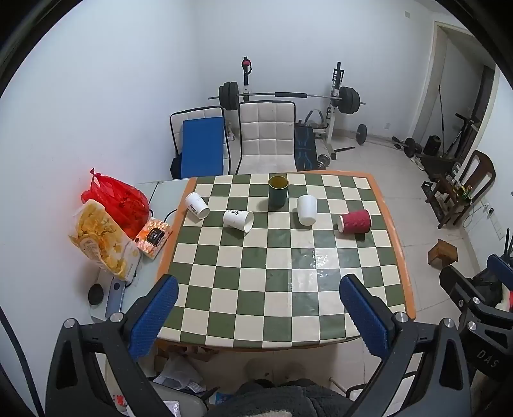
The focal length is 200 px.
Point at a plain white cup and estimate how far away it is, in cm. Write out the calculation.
Pixel: (307, 210)
Endpoints: (306, 194), (306, 225)
Apparent size = 225 - 194 = 31 px
Actual size ≈ 10.8 cm
Depth = focal length · actual size / apparent size = 200 · 10.8 / 31 = 69.7 cm
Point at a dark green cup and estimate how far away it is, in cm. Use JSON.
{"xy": [278, 191], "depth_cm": 67.0}
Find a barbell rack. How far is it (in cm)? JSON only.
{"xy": [289, 95], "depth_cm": 173.9}
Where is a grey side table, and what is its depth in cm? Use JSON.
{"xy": [160, 189], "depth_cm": 83.4}
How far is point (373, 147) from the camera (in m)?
2.304
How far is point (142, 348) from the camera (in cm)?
6.7
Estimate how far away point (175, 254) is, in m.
0.629
